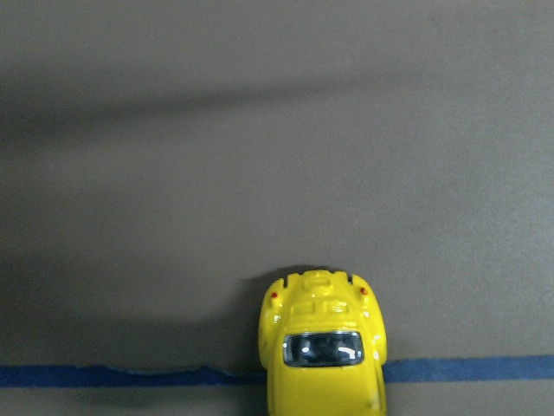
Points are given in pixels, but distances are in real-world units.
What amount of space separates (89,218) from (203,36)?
8.9cm

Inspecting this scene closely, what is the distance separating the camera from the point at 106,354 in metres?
0.170

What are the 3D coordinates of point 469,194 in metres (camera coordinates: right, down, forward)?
(0.075, -0.005, 0.156)

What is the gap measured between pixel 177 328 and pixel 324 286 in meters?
0.067

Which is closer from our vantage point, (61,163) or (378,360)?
(378,360)

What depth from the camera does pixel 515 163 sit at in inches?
6.07

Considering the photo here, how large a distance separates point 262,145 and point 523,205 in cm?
10.4

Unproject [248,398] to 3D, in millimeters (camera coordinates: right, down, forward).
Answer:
(-13, 80, 167)

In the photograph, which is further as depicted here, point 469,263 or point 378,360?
point 469,263

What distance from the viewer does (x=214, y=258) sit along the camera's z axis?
16.5cm

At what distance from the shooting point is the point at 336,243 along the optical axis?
0.528 ft

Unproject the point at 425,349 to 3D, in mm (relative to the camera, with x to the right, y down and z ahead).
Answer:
(59, 57, 160)

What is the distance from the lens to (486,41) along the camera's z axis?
15.3 cm

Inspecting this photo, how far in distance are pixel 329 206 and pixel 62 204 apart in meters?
0.112

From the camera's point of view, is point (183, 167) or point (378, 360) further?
point (183, 167)

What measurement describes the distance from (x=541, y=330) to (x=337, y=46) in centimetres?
13.7

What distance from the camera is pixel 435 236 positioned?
15.8cm

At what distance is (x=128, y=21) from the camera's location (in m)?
0.163

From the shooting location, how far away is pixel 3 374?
0.573ft

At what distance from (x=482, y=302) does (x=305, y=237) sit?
74mm

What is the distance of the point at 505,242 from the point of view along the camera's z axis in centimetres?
15.6
